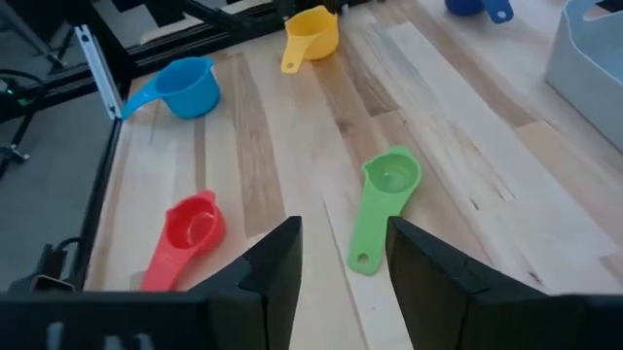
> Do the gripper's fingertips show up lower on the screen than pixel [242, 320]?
no
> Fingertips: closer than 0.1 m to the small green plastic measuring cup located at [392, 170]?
no
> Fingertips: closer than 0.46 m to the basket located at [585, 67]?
yes
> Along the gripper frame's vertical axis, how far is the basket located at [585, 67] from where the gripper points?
up 0.049 m
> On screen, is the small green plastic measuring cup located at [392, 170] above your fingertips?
yes
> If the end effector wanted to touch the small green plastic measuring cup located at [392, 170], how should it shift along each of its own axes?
right 0.067 m; down 0.053 m; forward 0.214 m
